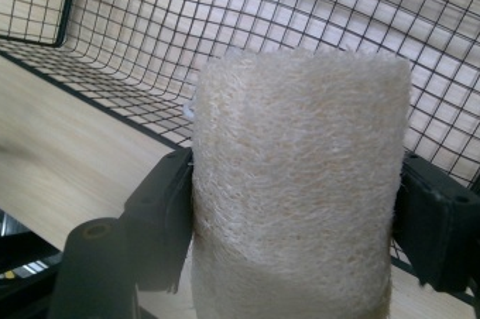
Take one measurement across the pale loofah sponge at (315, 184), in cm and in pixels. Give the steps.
Real span ≈ 5.1 cm
Endpoints: (194, 183), (398, 185)
Apparent span = sqrt((398 - 194)^2 + (185 - 183)^2) = 204 px
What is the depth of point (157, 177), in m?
0.082
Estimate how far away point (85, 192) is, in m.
0.307
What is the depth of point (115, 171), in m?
0.291
